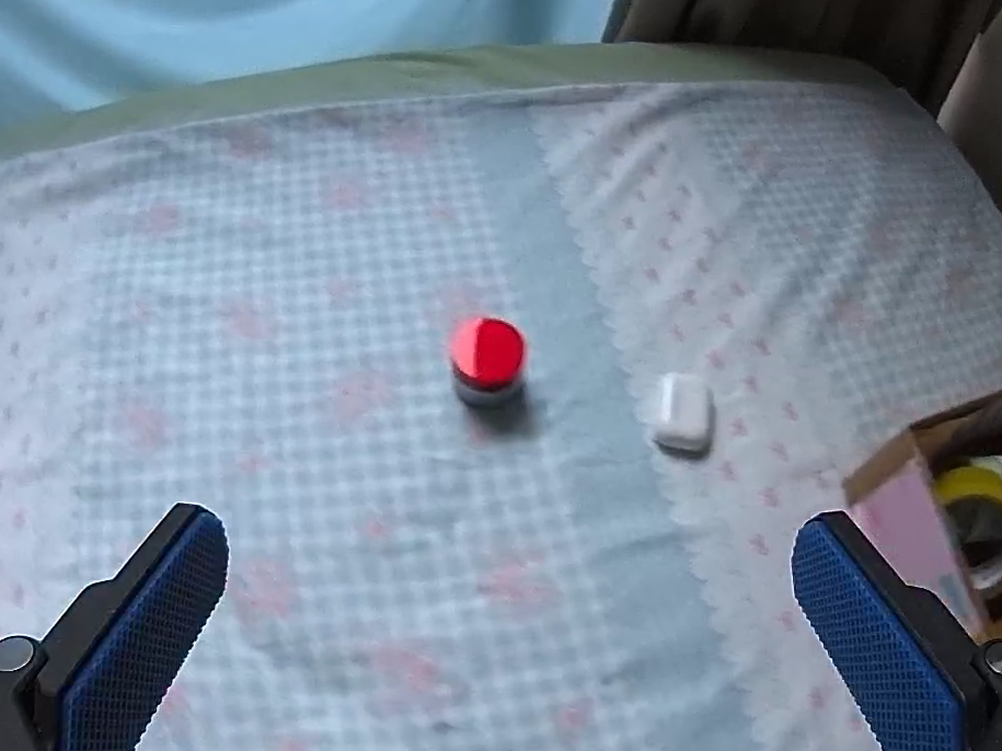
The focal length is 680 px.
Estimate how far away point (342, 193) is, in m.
0.590
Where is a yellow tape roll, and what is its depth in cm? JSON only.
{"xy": [990, 523], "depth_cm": 39.2}
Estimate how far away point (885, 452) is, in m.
0.417
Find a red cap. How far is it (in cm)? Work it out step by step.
Pixel: (485, 346)
Edge pixels: (450, 348), (523, 358)
Span in the image = √((523 − 450)² + (358 − 348)²) = 74 px
True span ≈ 5.1 cm
Depth = focal length × true span ÷ span in the image = 680 × 5.1 ÷ 74 = 46.9 cm
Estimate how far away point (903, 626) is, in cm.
7.4
